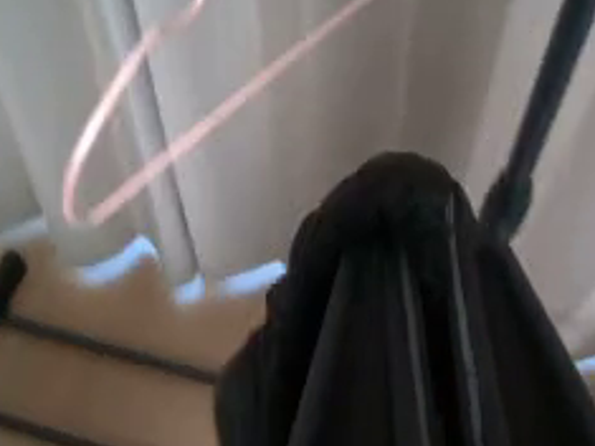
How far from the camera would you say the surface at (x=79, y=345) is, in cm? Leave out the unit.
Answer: 143.1
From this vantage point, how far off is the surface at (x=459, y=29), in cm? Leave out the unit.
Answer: 84.4
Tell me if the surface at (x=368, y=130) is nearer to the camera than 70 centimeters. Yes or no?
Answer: no
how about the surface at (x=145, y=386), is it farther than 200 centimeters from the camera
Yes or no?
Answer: no
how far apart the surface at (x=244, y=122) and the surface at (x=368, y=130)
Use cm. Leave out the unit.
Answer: 17.0
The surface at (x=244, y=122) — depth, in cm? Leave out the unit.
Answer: 110.8
